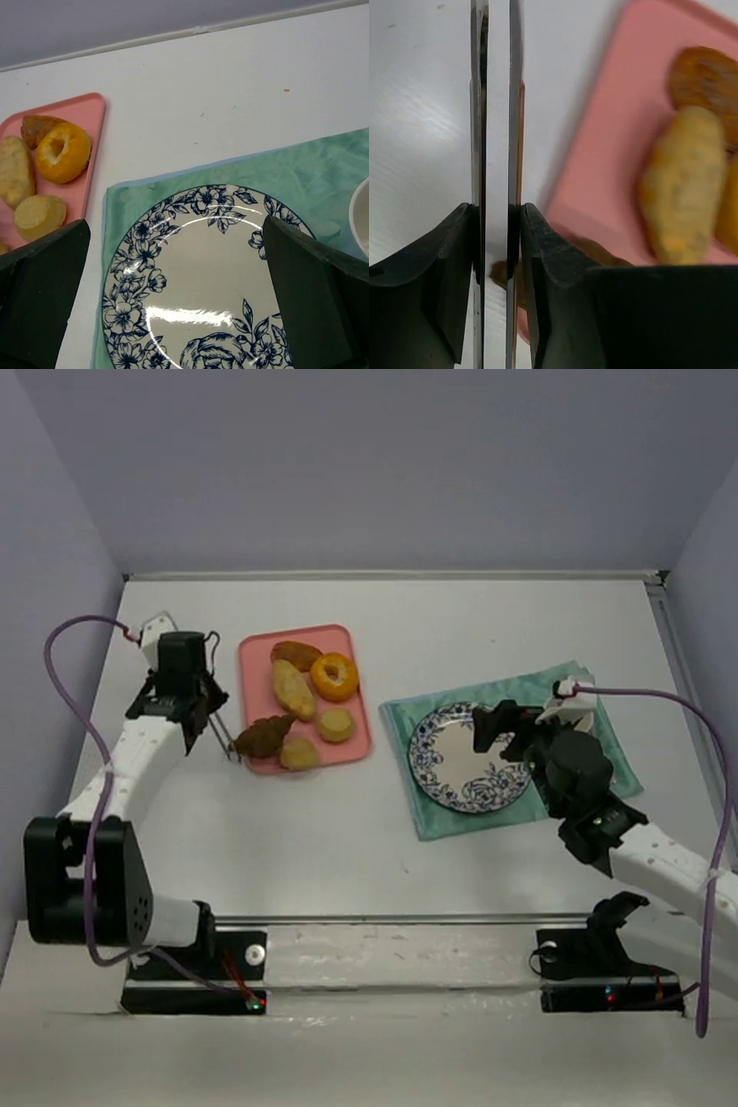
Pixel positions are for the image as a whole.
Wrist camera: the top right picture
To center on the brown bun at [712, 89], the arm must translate right.
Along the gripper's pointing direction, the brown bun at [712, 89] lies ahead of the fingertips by 0.125 metres.
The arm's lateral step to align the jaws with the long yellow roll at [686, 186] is 0.132 metres right.
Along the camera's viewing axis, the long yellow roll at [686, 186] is 0.235 metres out.
